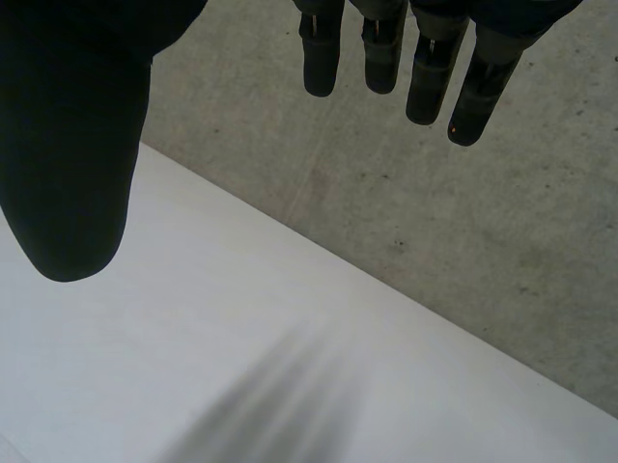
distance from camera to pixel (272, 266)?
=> About 542mm.
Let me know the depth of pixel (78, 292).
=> About 334mm.
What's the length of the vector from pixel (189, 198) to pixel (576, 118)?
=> About 601mm.
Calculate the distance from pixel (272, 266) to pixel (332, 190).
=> About 215mm.
